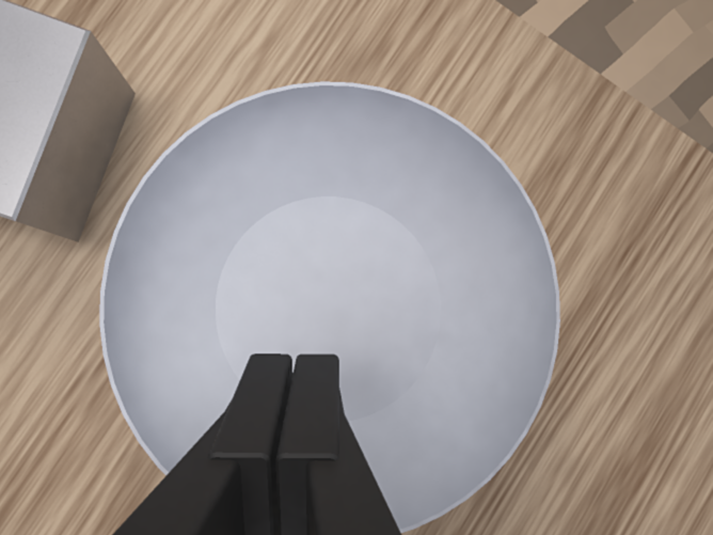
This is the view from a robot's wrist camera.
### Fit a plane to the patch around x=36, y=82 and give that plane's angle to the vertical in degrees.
90°

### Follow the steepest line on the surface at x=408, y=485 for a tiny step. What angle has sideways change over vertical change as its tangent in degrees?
38°

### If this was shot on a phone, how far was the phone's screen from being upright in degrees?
81°

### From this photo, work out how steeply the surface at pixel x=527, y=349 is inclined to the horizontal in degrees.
62°

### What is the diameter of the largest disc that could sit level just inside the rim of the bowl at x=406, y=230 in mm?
127 mm

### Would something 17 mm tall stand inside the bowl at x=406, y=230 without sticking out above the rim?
yes

